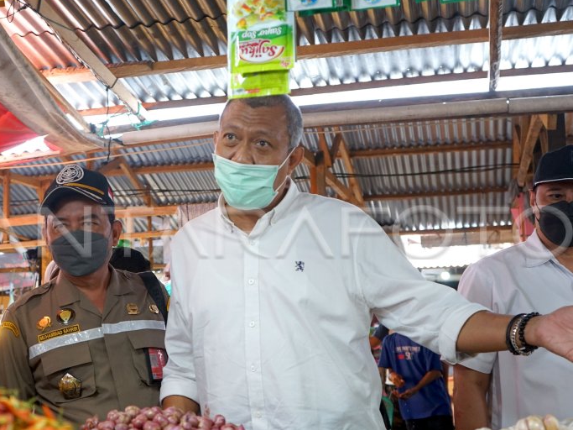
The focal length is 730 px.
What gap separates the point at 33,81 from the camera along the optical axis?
14.0ft

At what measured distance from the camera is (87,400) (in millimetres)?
2879

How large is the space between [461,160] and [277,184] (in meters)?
7.47

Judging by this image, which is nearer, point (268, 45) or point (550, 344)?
point (550, 344)

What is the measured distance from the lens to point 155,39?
5.04 metres

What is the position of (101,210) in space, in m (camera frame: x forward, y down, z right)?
(3.17, -0.02, -0.81)

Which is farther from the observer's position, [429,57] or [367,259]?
[429,57]

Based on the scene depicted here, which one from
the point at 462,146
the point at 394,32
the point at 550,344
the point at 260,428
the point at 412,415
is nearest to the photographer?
the point at 550,344

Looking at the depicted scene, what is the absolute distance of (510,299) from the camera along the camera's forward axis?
2970 mm

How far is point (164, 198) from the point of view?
11.8 metres

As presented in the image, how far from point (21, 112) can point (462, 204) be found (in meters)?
8.13

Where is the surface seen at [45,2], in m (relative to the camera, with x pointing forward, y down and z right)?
(4.37, -1.27, -1.44)

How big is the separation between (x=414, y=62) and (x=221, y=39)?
64.2 inches

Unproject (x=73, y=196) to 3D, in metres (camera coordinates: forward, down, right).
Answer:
(3.14, -0.08, -0.92)

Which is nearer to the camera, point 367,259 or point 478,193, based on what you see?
point 367,259

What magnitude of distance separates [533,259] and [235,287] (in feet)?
4.23

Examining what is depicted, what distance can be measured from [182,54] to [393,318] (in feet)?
11.0

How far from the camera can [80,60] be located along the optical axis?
517cm

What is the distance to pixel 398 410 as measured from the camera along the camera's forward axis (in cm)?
699

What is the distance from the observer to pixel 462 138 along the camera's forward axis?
355 inches

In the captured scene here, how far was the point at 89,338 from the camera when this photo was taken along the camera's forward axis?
9.74 ft

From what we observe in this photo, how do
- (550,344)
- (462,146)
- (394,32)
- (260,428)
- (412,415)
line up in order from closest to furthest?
(550,344)
(260,428)
(394,32)
(412,415)
(462,146)

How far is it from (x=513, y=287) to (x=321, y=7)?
136 cm
